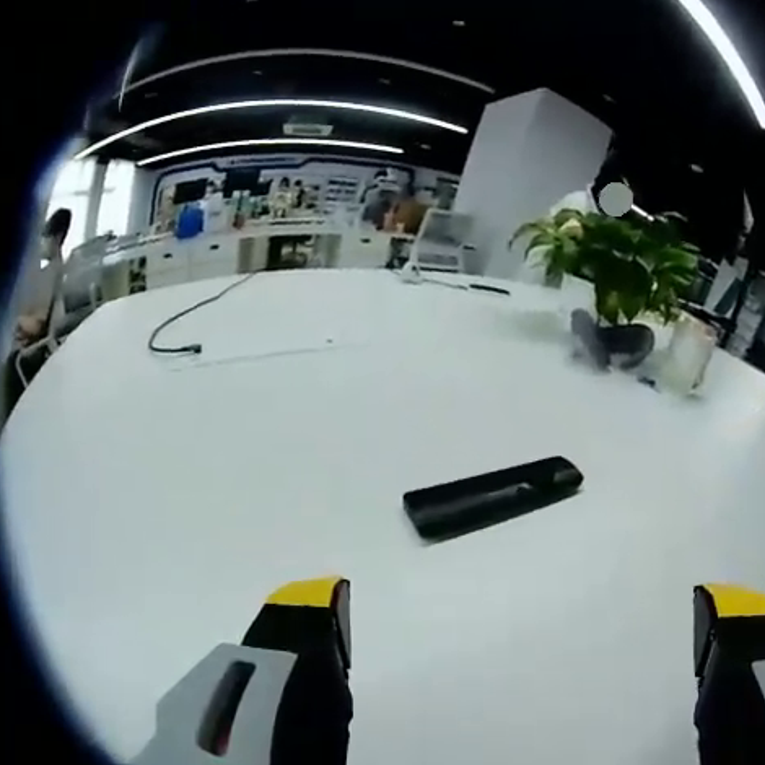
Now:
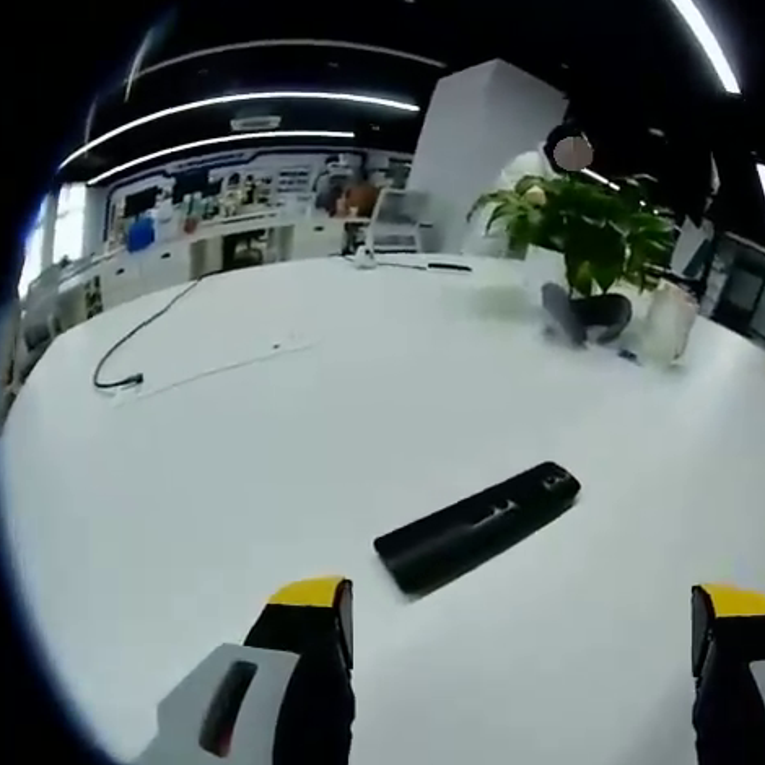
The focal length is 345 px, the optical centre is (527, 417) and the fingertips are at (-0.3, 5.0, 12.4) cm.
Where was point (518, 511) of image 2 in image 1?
[528, 490]
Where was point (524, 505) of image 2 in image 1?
[534, 486]
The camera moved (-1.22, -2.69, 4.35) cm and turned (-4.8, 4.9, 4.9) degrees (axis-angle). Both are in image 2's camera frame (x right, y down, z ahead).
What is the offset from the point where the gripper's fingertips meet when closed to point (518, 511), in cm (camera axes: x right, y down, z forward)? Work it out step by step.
In image 1: (528, 490)
Lens distortion: small
Without the rotation = (528, 490) rotated by (4.8, -4.9, -4.9) degrees = (504, 461)
Disparity in y = 461 - 511 = -50 px
Pixels from centre = 461 - 417 = 44 px
Depth = (focal length * move down - pixels from centre * move ahead) / disparity = (345 * (-2.69) - 44 * 4.35) / (-50) = (-928.05 - 191.4) / (-50) = -1119.45 / (-50) = 22.4 cm
Right of the camera ~ -0.6 cm
Down from the camera ~ 6.3 cm
From the fingertips = (right, down, depth) - fingertips = (-0.6, 6.3, 22.4) - (-0.3, 5.0, 12.4) = (-0.3, 1.3, 10.0) cm
Between the fingers? no
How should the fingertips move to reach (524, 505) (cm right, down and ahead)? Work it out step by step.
In image 1: (534, 486)
Lens distortion: small
Without the rotation = (534, 486) rotated by (4.8, -4.9, -4.9) degrees = (509, 457)
Disparity in y = 457 - 505 = -48 px
Pixels from centre = 457 - 417 = 40 px
Depth = (focal length * move down - pixels from centre * move ahead) / disparity = (345 * (-2.69) - 40 * 4.35) / (-48) = (-928.05 - 174) / (-48) = -1102.05 / (-48) = 23.0 cm
Right of the camera ~ -0.2 cm
Down from the camera ~ 6.0 cm
From the fingertips = (right, down, depth) - fingertips = (-0.2, 6.0, 23.0) - (-0.3, 5.0, 12.4) = (0.1, 1.0, 10.6) cm
Between the fingers? no
